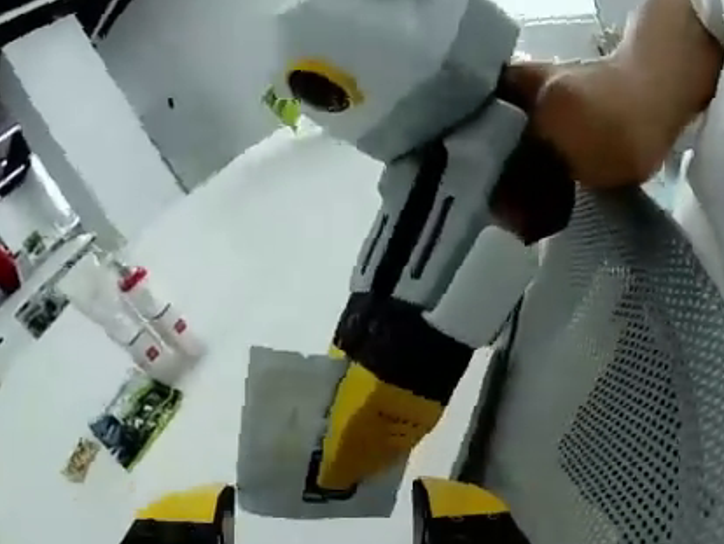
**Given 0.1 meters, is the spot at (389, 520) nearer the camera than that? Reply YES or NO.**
NO

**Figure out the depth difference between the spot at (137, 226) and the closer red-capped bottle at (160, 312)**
Looks like 2.051 meters.

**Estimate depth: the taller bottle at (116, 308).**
Looks like 0.347 meters.

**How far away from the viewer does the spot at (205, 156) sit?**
3.104 meters, roughly.

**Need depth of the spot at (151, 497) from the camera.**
About 0.252 meters.

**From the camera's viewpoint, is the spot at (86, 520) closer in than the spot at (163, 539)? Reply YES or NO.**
NO

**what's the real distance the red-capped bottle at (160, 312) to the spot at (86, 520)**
~0.256 meters

